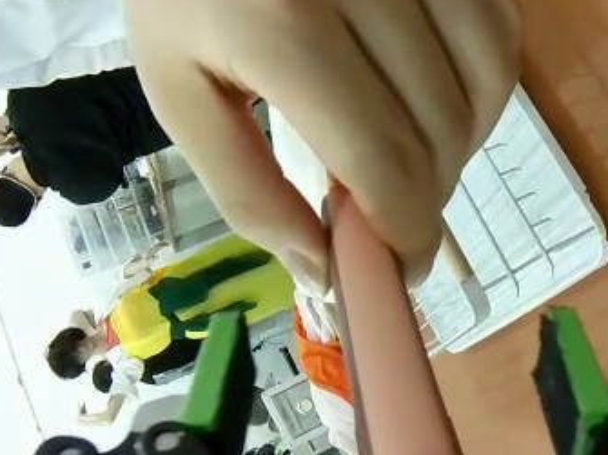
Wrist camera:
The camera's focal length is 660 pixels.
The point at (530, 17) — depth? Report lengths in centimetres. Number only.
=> 48.5
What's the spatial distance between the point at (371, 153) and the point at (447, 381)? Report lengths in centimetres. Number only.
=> 84.4
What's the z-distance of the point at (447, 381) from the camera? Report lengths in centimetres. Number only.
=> 95.5
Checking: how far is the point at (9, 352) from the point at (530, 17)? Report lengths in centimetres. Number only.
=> 482.4
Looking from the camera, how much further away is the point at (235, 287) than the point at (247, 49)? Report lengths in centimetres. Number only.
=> 266.9
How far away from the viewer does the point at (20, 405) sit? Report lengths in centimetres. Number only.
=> 441.3
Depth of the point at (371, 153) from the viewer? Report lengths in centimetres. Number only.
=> 17.2
